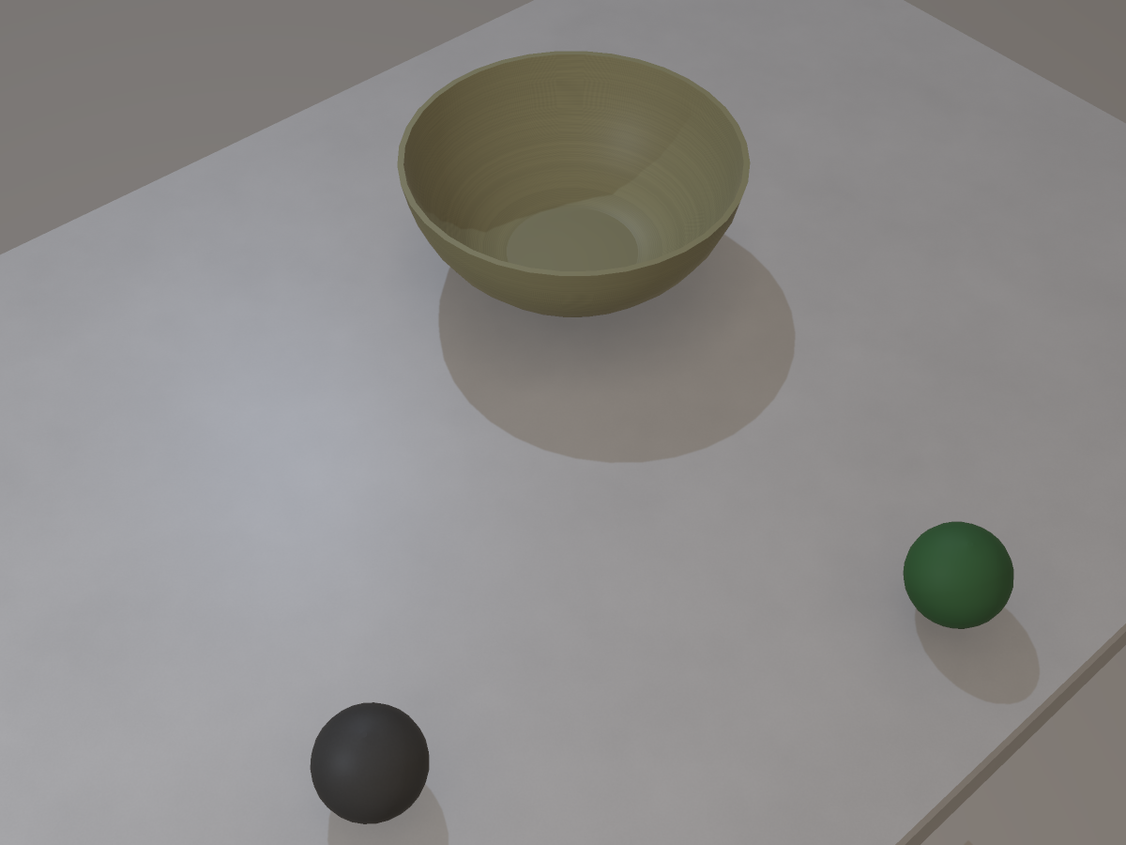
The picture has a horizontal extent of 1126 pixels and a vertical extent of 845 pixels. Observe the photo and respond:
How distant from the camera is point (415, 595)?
0.567 meters

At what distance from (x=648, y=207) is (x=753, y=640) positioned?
256 mm

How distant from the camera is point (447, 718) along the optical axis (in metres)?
0.530

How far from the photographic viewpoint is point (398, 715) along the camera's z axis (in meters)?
0.490

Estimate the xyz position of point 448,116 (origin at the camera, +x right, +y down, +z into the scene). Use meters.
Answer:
(-0.058, -0.154, 0.689)

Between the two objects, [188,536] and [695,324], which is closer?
[188,536]

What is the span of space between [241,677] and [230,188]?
30.1cm

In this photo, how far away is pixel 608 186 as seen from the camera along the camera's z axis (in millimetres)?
721

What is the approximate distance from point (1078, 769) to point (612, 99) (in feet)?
2.967

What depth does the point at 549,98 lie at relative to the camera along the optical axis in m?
0.714

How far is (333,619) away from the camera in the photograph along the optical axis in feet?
1.834

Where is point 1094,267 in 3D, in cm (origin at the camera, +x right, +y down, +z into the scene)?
(27.1, -7.9, 69.6)

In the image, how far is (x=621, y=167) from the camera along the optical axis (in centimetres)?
72.0

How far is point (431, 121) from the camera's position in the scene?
678 millimetres

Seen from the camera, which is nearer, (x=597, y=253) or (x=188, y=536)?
(x=188, y=536)

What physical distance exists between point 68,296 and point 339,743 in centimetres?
31.5
